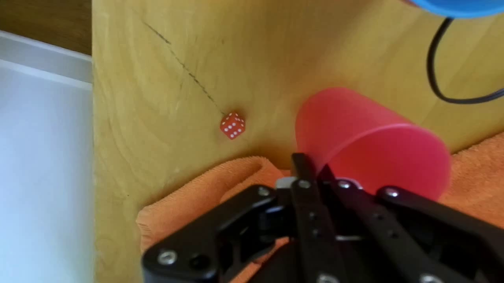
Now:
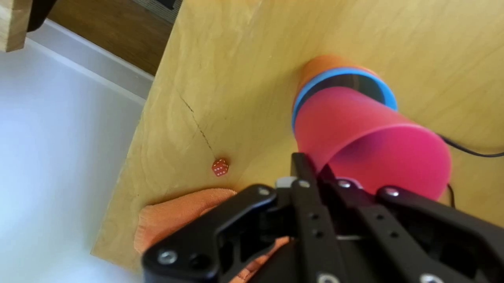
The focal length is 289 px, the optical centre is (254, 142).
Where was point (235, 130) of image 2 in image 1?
[243, 59]
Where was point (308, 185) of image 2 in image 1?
on the gripper
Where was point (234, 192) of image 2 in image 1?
[261, 159]
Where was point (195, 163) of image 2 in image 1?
[194, 129]
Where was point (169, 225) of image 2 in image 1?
[180, 226]
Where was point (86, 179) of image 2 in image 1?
[76, 194]
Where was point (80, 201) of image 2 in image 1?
[73, 221]
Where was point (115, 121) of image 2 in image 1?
hidden
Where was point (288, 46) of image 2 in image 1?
out of view
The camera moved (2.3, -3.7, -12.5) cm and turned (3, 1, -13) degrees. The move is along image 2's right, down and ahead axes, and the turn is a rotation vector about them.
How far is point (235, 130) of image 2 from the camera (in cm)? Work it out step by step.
Match in image 1: (243, 59)
Lens distortion: small
Corrected for the turn = (243, 59) rotated by (-3, -1, 13) degrees = (255, 74)
Disparity in y = 74 − 130 = -56 px
Pixels from centre = 74 − 142 = -68 px
Depth = (focal length × move down − pixels from centre × move ahead) ÷ disparity = (289 × (-3.7) − (-68) × (-12.5)) ÷ (-56) = (-1069.3 − 850) ÷ (-56) = -1919.3 ÷ (-56) = 34.3 cm
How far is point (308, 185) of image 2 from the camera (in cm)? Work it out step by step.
Match in image 1: it moves with the camera, so can't triangulate
Depth ≈ 12.6 cm
